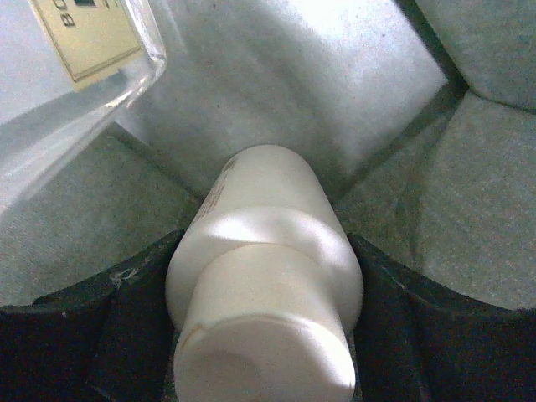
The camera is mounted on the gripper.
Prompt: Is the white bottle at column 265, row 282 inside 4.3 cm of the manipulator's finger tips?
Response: No

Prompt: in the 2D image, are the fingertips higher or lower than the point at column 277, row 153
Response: Lower

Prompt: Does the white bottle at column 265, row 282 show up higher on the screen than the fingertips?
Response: No

